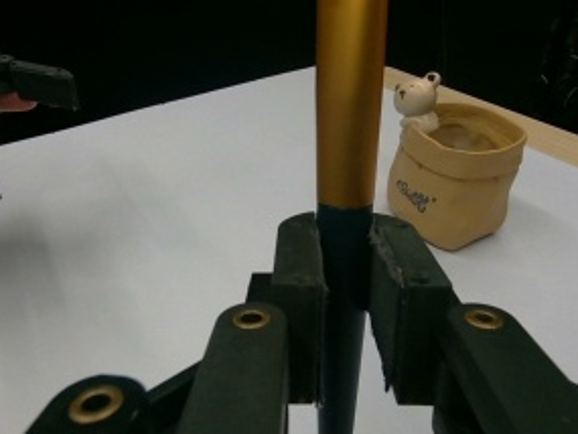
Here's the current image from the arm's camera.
Relative to the camera, point [108, 165] sits at a depth of 43 centimetres.
The camera sees point [414, 337] at a depth of 7 centimetres.
The distance from the camera to point [264, 224] is 34 centimetres.
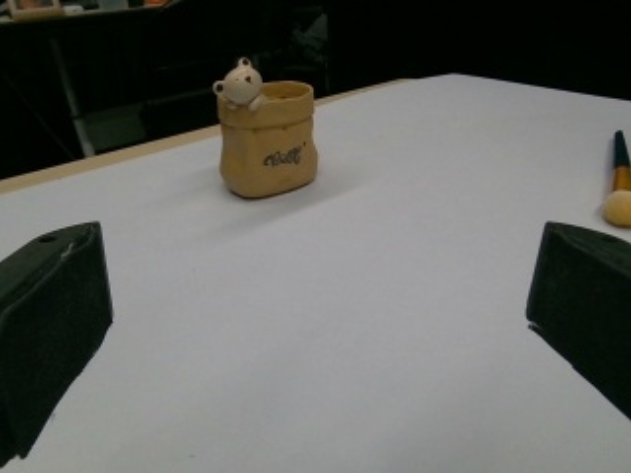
Relative to the camera, point [188, 265] sits at a depth of 27 centimetres.
The camera sees point [32, 251] at a depth of 7 centimetres.
The distance from the camera to point [302, 67] is 203 centimetres.
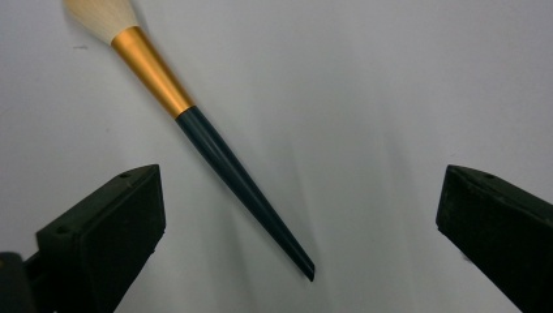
Relative to the camera, point [325, 43] sits at a depth of 16 centimetres.
The camera sees point [380, 118] at a depth of 16 centimetres.
The distance from the camera to point [269, 209] is 14 centimetres.
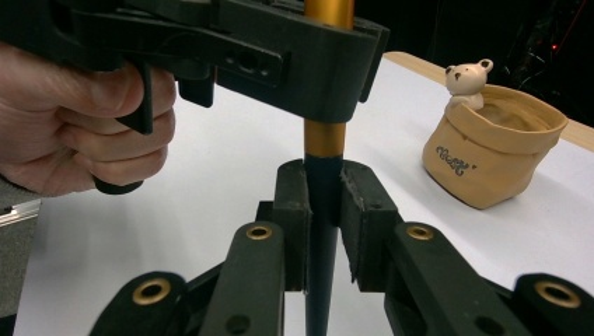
Relative to the camera, point [177, 30] sits at a depth of 8 centimetres.
The camera sees point [38, 189] at a depth of 15 centimetres.
The distance from the camera to point [23, 58] is 10 centimetres.
